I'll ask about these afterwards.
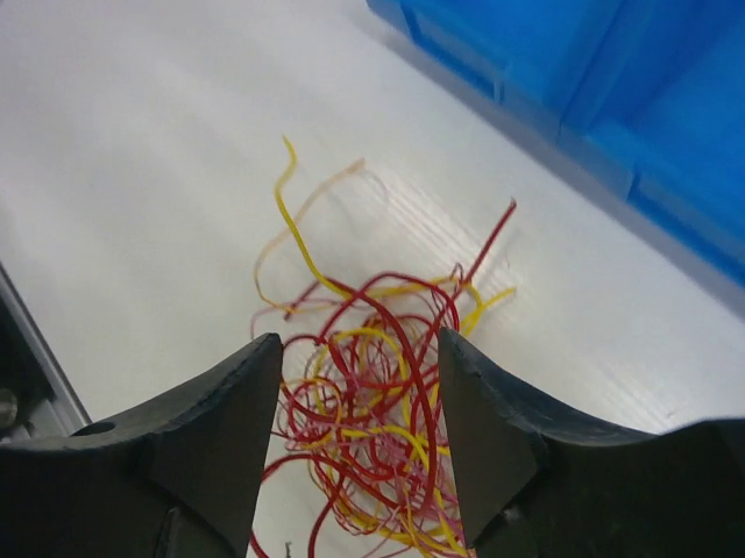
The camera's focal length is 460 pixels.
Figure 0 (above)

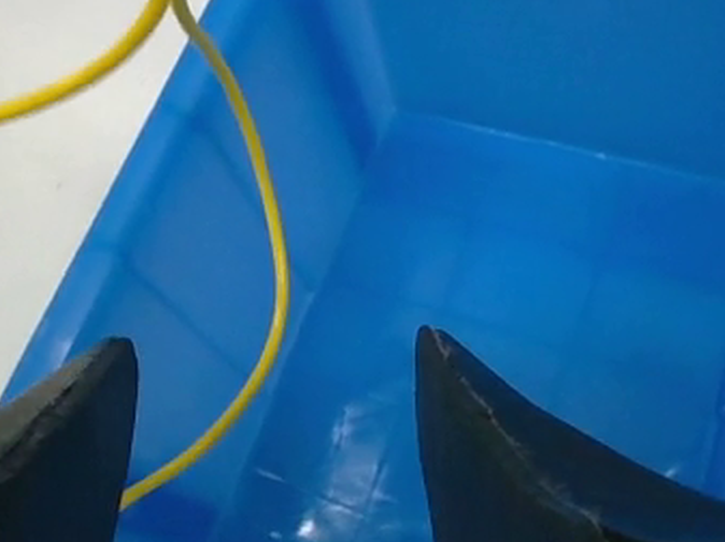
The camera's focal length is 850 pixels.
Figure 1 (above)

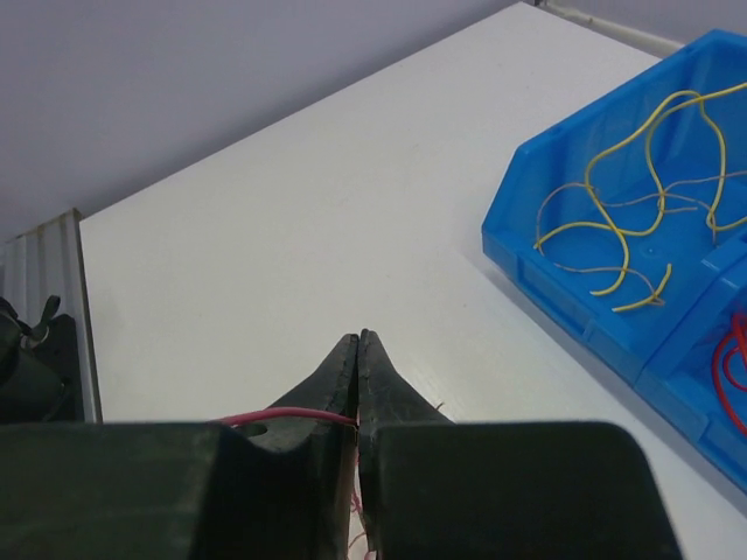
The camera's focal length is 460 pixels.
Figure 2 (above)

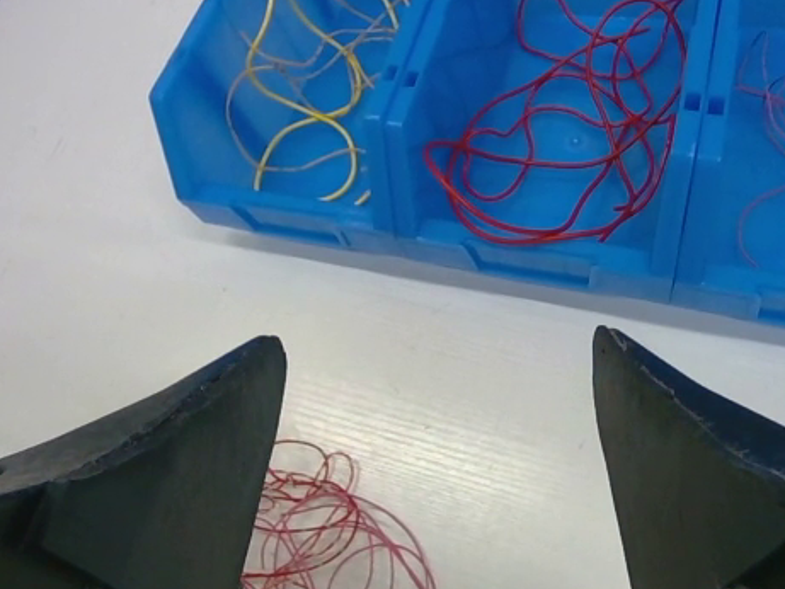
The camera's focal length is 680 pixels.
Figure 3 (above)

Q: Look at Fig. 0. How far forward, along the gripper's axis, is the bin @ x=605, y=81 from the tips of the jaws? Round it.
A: 11 centimeters
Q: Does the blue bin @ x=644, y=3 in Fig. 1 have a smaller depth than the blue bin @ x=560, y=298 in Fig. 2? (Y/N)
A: Y
